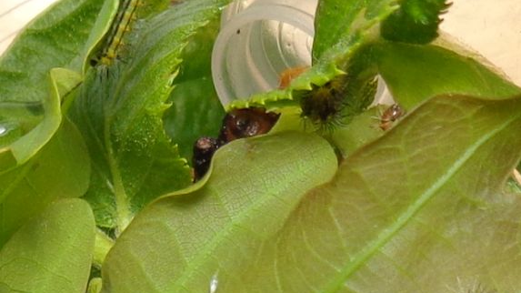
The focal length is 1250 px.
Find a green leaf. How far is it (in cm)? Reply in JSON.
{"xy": [137, 114], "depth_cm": 10.0}
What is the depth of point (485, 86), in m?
0.097
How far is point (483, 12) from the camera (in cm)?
14.6
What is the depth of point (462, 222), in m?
0.090
